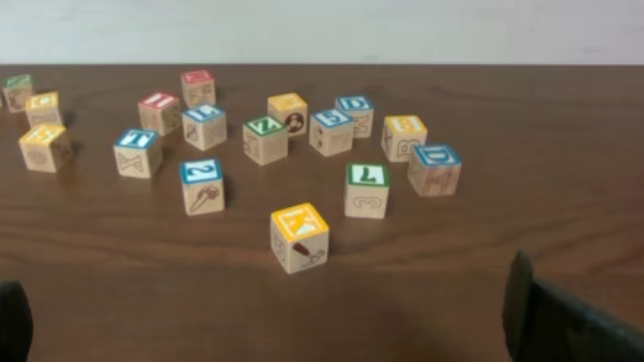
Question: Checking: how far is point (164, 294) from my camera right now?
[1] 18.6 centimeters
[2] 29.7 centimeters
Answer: 2

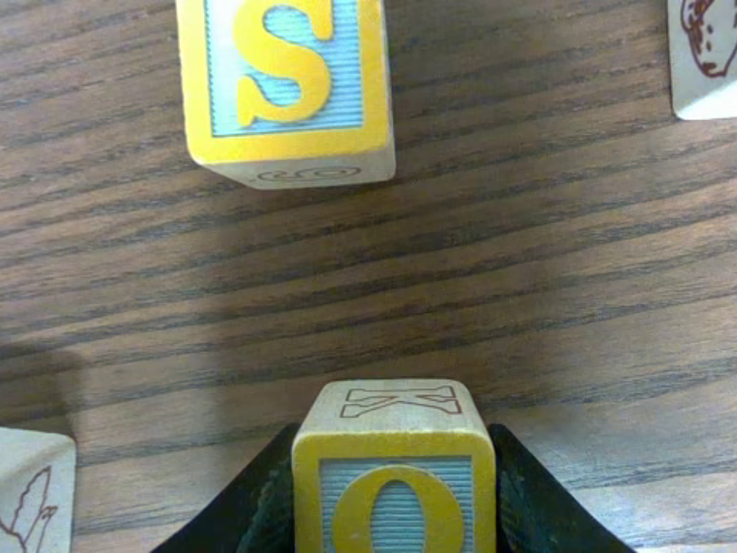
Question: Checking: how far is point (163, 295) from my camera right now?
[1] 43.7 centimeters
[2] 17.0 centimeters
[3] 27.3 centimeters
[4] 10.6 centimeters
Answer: 4

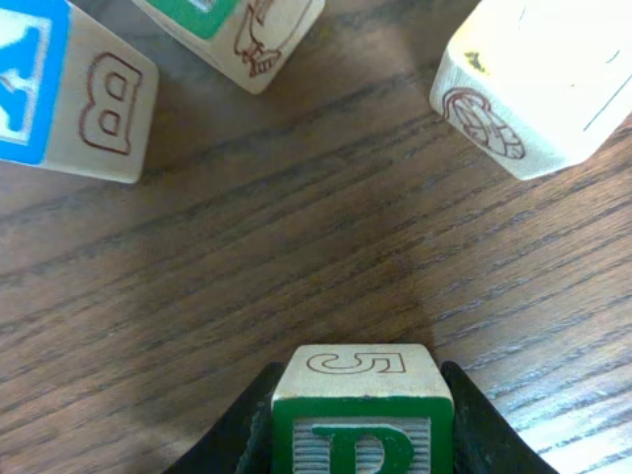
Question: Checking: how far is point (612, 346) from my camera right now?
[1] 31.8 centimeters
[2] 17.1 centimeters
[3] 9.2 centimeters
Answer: 3

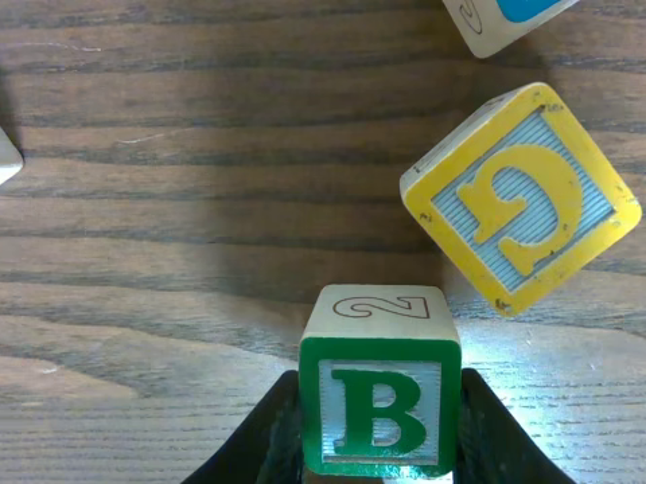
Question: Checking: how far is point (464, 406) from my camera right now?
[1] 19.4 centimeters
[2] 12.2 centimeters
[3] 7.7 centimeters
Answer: 3

